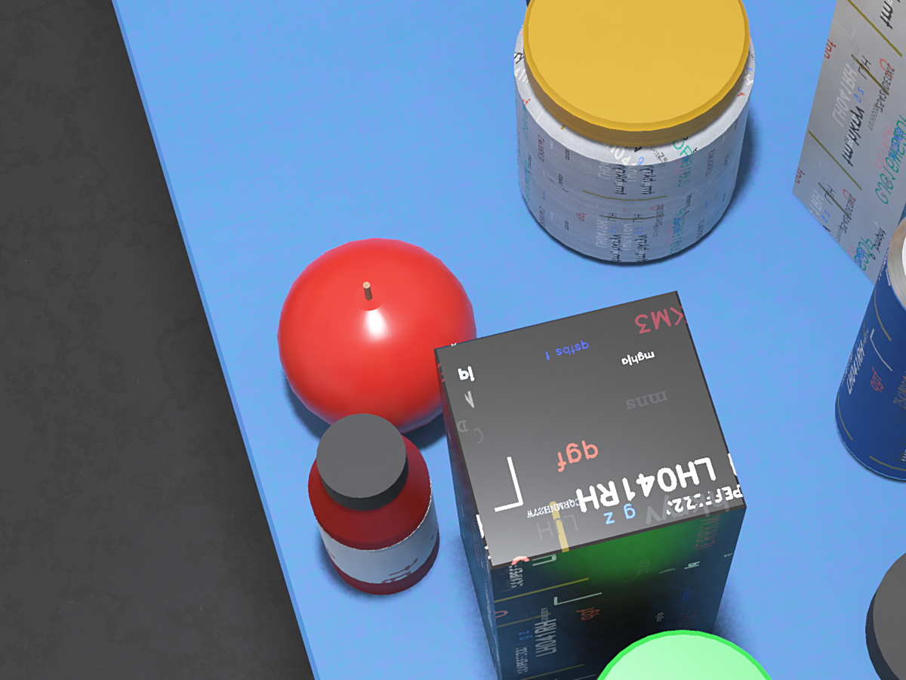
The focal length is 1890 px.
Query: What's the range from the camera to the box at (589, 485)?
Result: 21.0 inches
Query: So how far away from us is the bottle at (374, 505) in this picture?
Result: 24.9 inches
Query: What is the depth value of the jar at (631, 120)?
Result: 26.1 inches
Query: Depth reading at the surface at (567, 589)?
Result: 22.1 inches
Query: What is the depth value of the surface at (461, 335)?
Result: 27.1 inches
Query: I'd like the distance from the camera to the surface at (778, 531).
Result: 27.8 inches
